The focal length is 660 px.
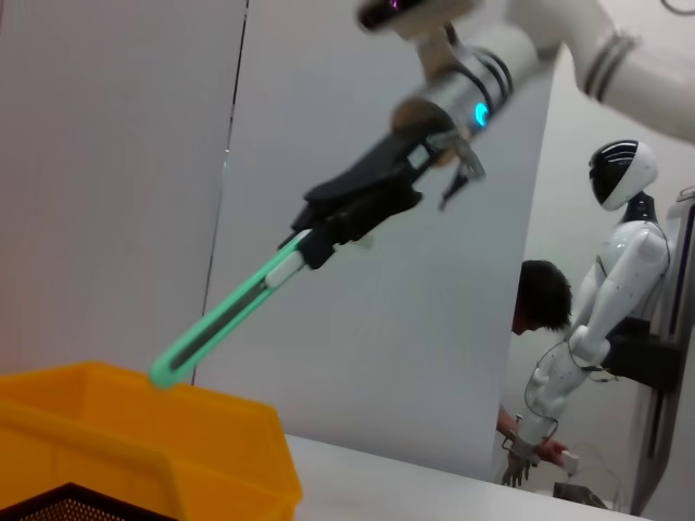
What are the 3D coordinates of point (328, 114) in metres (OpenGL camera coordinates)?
(-0.015, 0.195, -0.865)

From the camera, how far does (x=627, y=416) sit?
2.324 m

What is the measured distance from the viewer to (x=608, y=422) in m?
2.358

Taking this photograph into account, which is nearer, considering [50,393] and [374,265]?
[50,393]

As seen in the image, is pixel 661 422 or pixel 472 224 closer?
pixel 472 224

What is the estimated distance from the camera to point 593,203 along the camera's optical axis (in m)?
2.423

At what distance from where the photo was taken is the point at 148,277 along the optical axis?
2.446 feet

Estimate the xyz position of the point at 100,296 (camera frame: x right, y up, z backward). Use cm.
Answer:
(-23.8, -3.4, -66.3)

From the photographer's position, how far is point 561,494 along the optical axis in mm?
2097

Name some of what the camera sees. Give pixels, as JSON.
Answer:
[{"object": "yellow bin", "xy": [151, 435]}]

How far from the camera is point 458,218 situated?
2.756 ft

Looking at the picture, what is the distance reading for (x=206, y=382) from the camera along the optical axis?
2.955 feet

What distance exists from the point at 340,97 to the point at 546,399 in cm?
135.8

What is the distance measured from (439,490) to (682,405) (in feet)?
4.797

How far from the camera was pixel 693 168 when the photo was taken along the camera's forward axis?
2191 mm

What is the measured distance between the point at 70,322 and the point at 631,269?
5.210 ft

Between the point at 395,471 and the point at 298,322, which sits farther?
the point at 298,322

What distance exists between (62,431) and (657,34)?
2.321 m
